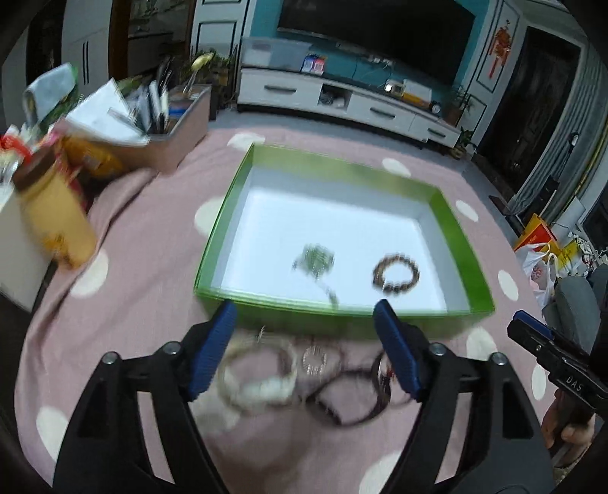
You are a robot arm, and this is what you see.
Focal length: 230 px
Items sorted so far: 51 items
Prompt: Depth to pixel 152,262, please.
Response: 8.4 inches

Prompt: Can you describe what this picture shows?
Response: A two-fingered gripper faces a shallow open box with a few small items in it, on a cloth-covered table in a living room with a TV on the far wall.

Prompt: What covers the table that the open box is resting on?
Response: A pink cloth with white polka dots covers it.

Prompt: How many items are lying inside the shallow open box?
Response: Two items

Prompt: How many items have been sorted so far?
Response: 51 items

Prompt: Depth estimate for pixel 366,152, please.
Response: 19.2 inches

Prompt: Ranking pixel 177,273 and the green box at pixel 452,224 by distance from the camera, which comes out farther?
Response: the green box at pixel 452,224

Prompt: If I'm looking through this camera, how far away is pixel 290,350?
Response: 6.7 inches

